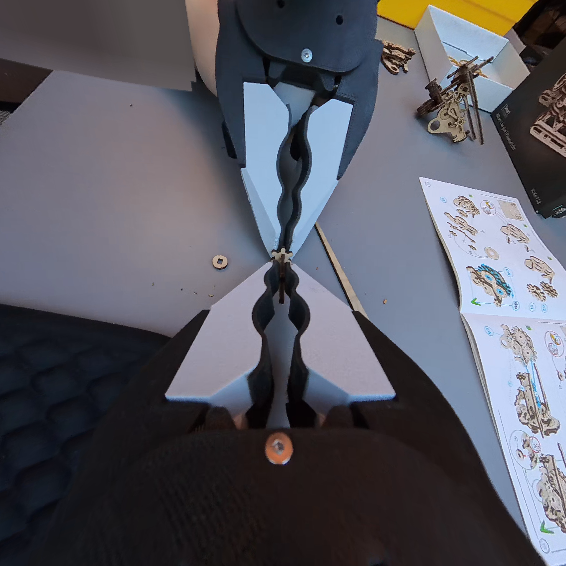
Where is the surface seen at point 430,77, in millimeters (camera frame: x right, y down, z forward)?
(220, -307, 354)

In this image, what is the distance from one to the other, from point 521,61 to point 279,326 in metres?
0.60

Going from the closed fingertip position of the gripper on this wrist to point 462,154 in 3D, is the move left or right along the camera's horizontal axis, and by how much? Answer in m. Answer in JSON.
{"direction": "right", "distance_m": 0.228}

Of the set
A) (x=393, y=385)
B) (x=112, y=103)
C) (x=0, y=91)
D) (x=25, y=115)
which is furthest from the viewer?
(x=0, y=91)

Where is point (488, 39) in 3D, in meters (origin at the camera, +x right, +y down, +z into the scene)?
(0.359, -0.427, 0.415)

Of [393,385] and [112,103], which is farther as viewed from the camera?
[112,103]

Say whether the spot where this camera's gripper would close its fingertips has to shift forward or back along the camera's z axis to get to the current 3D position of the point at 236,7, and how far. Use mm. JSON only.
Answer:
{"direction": "back", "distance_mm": 40}

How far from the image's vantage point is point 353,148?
14.5 centimetres

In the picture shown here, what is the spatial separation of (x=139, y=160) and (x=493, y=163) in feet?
1.34

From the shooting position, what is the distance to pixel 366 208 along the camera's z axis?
0.724 ft

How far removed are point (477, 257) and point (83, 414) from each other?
0.997ft

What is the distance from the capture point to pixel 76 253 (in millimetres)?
145

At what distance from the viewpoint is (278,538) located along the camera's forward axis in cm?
3.9

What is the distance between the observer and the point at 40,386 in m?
0.10

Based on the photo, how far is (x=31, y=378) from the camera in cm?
10.3

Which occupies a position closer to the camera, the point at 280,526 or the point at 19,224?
the point at 280,526

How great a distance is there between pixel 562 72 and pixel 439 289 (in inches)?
12.92

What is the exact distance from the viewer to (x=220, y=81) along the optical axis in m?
0.12

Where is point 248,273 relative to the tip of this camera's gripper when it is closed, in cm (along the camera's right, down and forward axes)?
(-2.3, 0.6, 1.4)

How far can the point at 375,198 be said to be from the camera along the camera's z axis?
0.751ft

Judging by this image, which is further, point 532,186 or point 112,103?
point 532,186

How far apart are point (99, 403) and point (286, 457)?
101mm

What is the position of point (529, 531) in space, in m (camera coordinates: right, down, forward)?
(0.151, 0.152, 0.145)

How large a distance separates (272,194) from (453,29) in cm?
54.9

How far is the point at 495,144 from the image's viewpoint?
330 mm

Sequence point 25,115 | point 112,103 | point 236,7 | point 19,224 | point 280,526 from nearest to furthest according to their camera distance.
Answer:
point 280,526 → point 236,7 → point 19,224 → point 25,115 → point 112,103

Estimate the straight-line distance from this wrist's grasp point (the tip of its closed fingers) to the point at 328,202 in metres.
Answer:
0.09
